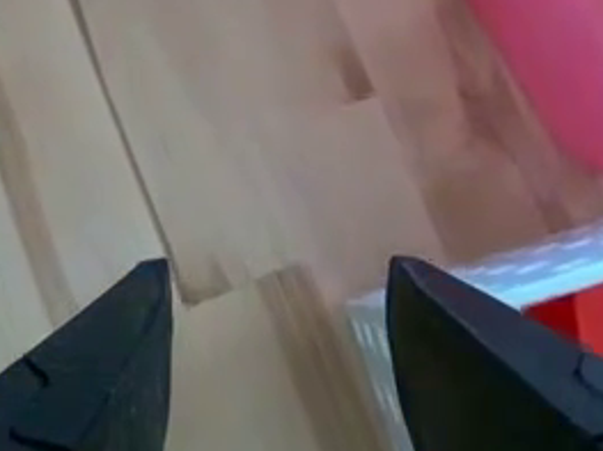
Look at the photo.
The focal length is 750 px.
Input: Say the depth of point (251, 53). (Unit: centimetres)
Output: 25.8 cm.
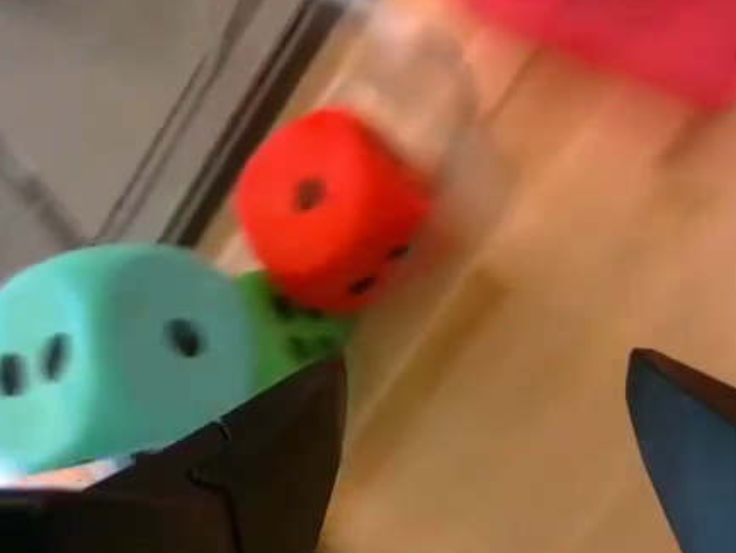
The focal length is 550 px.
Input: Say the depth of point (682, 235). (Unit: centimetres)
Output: 25.3 cm.
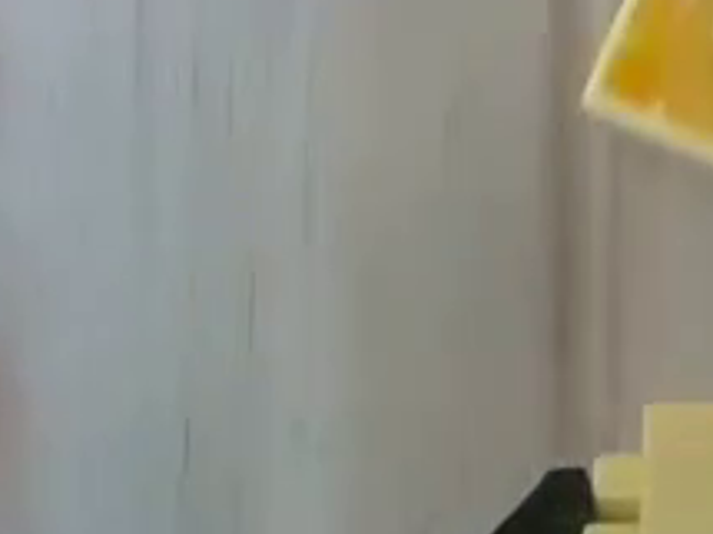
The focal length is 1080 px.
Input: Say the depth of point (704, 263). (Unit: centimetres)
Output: 12.8 cm.
